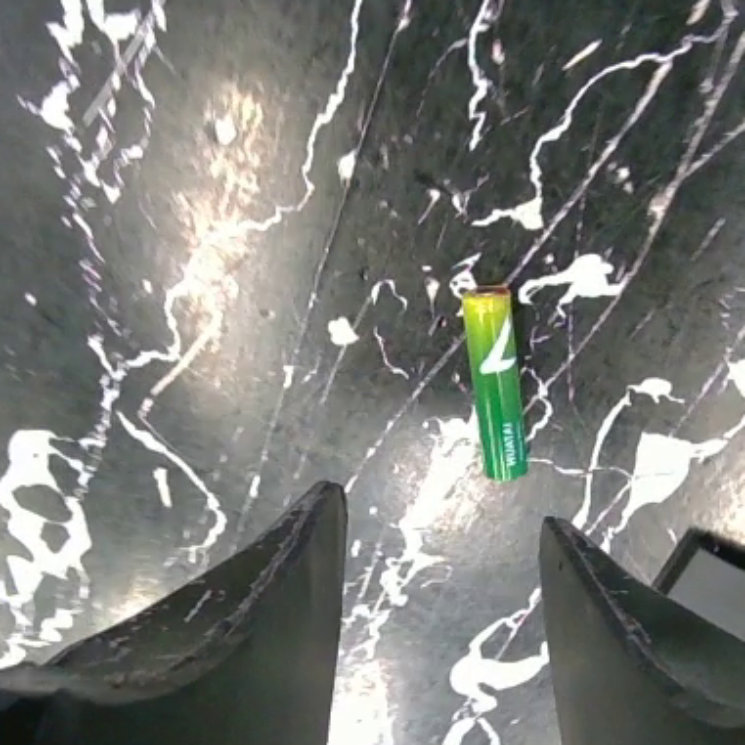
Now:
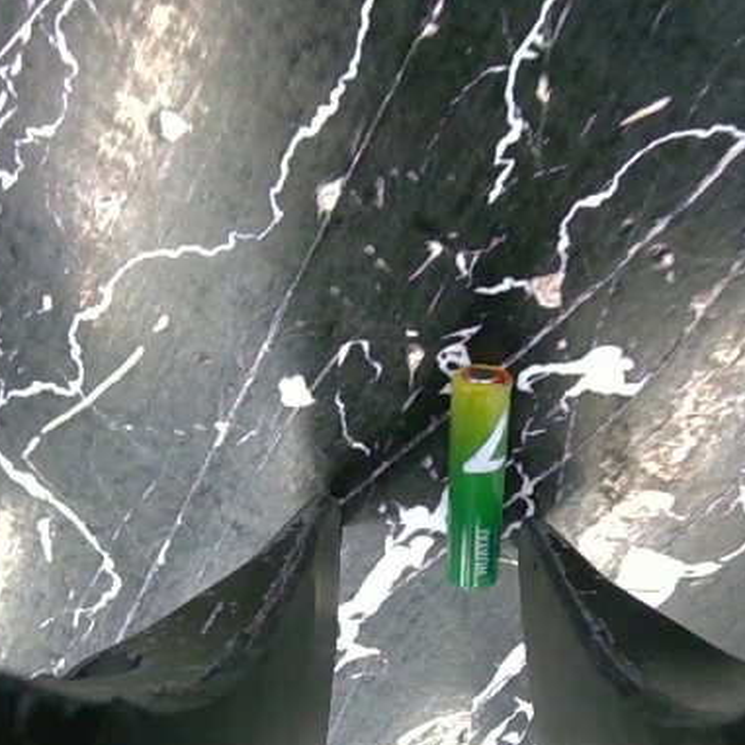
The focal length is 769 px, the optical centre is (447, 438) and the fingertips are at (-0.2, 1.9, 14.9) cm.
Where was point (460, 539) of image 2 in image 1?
[489, 436]
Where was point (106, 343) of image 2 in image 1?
[193, 312]
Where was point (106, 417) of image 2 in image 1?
[200, 374]
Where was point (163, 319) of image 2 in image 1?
[234, 286]
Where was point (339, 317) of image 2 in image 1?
[367, 263]
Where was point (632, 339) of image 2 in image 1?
[607, 245]
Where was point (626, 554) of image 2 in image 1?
[639, 441]
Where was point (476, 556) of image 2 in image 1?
[504, 448]
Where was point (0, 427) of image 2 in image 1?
[123, 394]
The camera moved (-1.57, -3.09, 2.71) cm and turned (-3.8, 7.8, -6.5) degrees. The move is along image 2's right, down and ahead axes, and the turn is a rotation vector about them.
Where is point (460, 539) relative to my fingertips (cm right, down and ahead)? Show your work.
Match in image 1: (489, 436)
Lens distortion: small
Without the rotation = (489, 436) rotated by (3.8, -7.8, 6.5) degrees = (387, 384)
Disparity in y = 384 - 539 = -155 px
Pixels from centre = 384 - 438 = -54 px
Depth = (focal length * move down - pixels from centre * move ahead) / disparity = (769 * (-3.09) - (-54) * 2.71) / (-155) = (-2376.21 - (-146.34)) / (-155) = -2229.87 / (-155) = 14.4 cm
Right of the camera = (x - centre x) * depth / focal length = (460 - 447) * 14.4 / 769 = 0.2 cm
Down from the camera = (y - centre y) * depth / focal length = (539 - 438) * 14.4 / 769 = 1.9 cm
Offset = (right, down, depth) - fingertips = (0.2, 1.9, 14.4) - (-0.2, 1.9, 14.9) = (0.4, 0.0, -0.5) cm
Is that point where the fingertips would close? yes
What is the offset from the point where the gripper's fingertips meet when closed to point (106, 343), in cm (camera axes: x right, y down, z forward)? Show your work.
Match in image 1: (193, 312)
Lens distortion: small
Without the rotation = (193, 312) rotated by (3.8, -7.8, 6.5) degrees = (86, 214)
Disparity in y = 214 - 343 = -129 px
Pixels from centre = 214 - 438 = -224 px
Depth = (focal length * move down - pixels from centre * move ahead) / disparity = (769 * (-3.09) - (-224) * 2.71) / (-129) = (-2376.21 - (-607.04)) / (-129) = -1769.17 / (-129) = 13.7 cm
Right of the camera = (x - centre x) * depth / focal length = (106 - 447) * 13.7 / 769 = -6.1 cm
Down from the camera = (y - centre y) * depth / focal length = (343 - 438) * 13.7 / 769 = -1.7 cm
Offset = (right, down, depth) - fingertips = (-6.1, -1.7, 13.7) - (-0.2, 1.9, 14.9) = (-5.9, -3.6, -1.2) cm
Is that point where the fingertips would close? no
